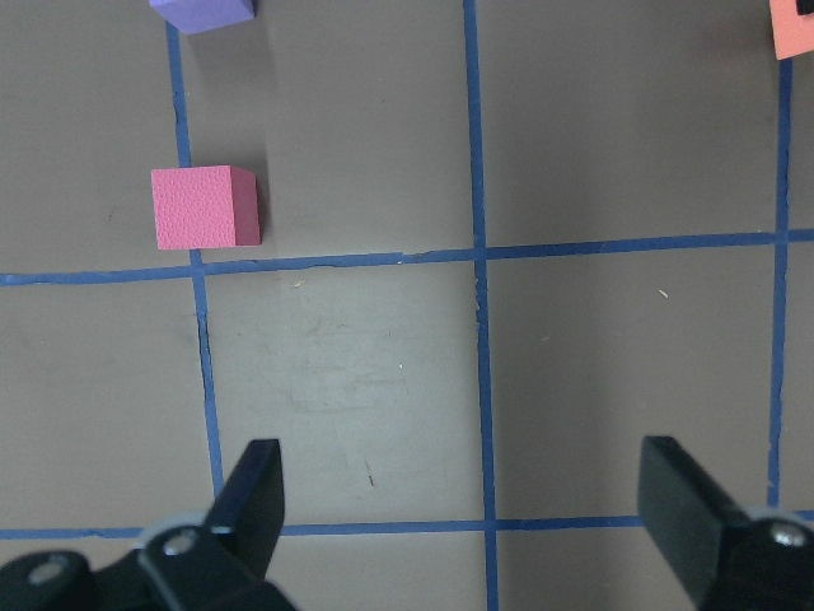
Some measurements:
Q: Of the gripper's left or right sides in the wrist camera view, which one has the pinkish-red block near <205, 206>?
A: left
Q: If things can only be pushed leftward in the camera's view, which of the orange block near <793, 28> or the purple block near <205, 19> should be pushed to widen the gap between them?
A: the purple block
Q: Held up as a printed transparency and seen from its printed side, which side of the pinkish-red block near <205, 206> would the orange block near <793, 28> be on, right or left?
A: right
